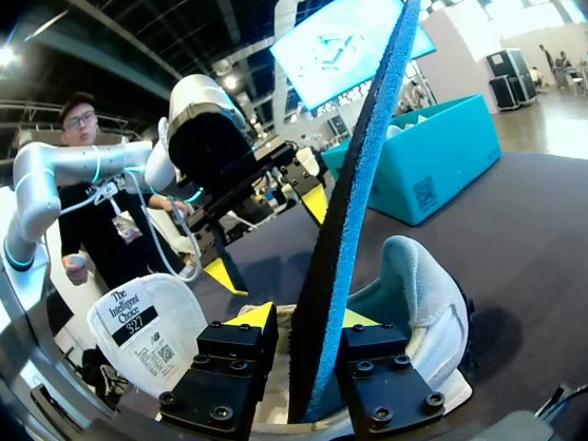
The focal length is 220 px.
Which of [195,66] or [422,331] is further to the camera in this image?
[195,66]

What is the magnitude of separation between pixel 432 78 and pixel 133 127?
819.5 centimetres

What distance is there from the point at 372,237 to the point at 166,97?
234.52 inches

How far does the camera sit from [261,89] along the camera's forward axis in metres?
6.031

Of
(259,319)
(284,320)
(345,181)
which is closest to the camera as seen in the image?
(345,181)

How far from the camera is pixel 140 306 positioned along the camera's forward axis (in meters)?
0.103

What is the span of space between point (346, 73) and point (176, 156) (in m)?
1.464

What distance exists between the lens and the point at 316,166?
2988 mm

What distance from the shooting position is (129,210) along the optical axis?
735mm

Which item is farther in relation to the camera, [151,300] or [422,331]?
[151,300]

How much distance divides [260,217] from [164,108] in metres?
4.870

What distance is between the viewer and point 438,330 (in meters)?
0.075

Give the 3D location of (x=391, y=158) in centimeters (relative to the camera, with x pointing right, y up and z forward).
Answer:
(13.5, 8.7, 28.1)

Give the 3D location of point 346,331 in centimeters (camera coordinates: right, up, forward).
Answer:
(2.0, -4.4, 7.8)

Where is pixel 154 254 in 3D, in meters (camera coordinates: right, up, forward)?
(-0.571, -0.138, 0.774)

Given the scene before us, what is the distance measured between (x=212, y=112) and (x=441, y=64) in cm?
635.9

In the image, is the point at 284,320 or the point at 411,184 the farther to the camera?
the point at 411,184

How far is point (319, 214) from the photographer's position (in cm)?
17.0

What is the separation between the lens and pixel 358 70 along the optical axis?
1.163 meters

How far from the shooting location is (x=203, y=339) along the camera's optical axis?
73 millimetres

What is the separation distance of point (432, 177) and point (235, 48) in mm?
6069

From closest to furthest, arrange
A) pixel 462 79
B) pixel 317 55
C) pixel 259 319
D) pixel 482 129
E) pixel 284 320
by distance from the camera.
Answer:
pixel 259 319 → pixel 284 320 → pixel 482 129 → pixel 317 55 → pixel 462 79

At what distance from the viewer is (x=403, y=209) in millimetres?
320
